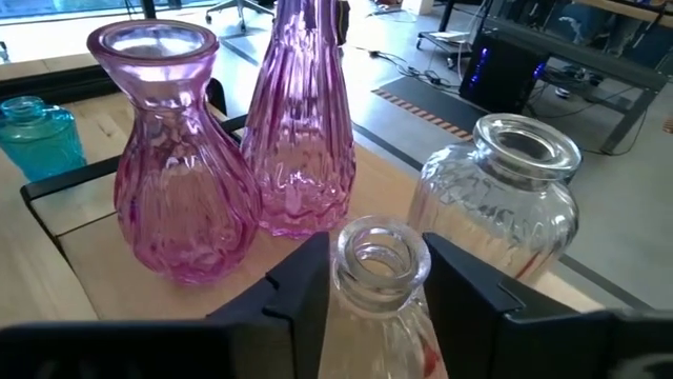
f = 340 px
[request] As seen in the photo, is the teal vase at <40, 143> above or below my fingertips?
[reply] The teal vase at <40, 143> appears above the fingertips in the photo.
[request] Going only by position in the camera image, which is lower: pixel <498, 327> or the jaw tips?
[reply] Pixel <498, 327> is lower in the camera image.
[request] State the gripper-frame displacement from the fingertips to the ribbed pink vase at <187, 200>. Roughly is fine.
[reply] 3 inches to the left, 0 inches up and 1 inch forward, gripper frame.
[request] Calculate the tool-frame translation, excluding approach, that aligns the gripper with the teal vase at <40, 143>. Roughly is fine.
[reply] The in-plane displacement from the gripper axis to the teal vase at <40, 143> amounts to 13 inches to the left and 1 inch down.
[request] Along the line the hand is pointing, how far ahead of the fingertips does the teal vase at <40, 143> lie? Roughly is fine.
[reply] Still 10 inches.
